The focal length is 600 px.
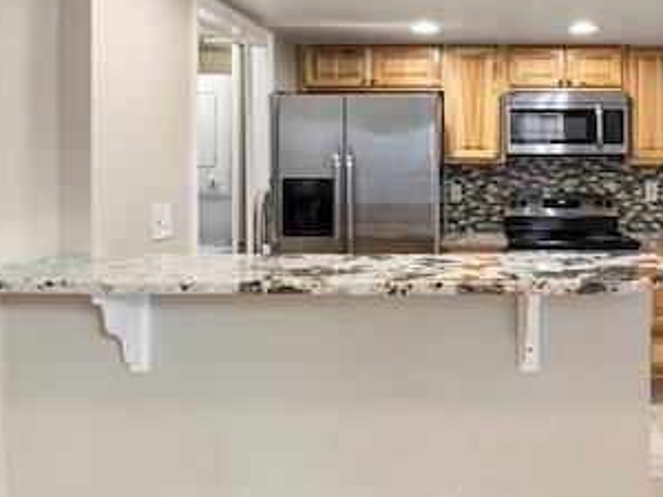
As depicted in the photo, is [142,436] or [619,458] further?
[142,436]

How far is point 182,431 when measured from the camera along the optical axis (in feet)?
6.27

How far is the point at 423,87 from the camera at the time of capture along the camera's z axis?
3627 millimetres

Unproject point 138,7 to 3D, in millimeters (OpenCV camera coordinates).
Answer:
(-622, -816, 2134)

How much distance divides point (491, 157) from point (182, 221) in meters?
1.95

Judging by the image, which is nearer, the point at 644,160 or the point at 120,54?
the point at 120,54

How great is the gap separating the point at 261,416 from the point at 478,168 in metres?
2.56

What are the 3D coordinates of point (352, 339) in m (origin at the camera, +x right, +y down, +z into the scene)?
(0.08, 0.24, 1.74)

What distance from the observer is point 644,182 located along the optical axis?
3663 mm

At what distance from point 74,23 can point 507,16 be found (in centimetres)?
189

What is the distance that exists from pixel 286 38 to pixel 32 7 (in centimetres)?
184

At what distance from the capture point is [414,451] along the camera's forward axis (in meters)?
1.74

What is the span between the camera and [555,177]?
378 centimetres

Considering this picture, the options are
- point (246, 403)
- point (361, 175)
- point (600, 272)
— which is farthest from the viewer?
point (361, 175)

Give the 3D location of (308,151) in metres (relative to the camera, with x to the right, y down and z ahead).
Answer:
(-0.10, -0.54, 3.34)

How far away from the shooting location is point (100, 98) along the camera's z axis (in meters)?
1.99

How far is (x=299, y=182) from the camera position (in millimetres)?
3368

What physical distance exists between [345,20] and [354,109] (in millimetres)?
468

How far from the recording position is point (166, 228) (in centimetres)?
238

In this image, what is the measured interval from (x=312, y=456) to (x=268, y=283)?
0.61 m

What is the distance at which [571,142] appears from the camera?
3377 mm

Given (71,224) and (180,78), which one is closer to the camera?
(71,224)

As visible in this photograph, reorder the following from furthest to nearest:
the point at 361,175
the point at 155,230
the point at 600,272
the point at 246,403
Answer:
1. the point at 361,175
2. the point at 155,230
3. the point at 246,403
4. the point at 600,272
